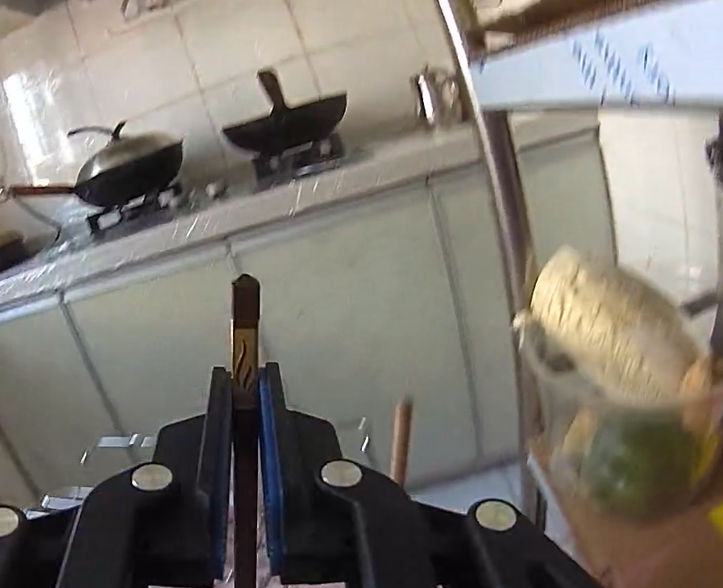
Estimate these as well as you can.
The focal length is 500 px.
**Question:** Tell me the distance from the viewpoint to pixel 110,422. Measure in mm. Just the number.
**Answer:** 1029

**Question:** Checking: how far is pixel 540,487 from my camera right now? Measure in mm. Just the number.
**Answer:** 483

**Question:** If you measured from the camera, would pixel 333,154 or pixel 633,102 be closer?
**Answer:** pixel 633,102

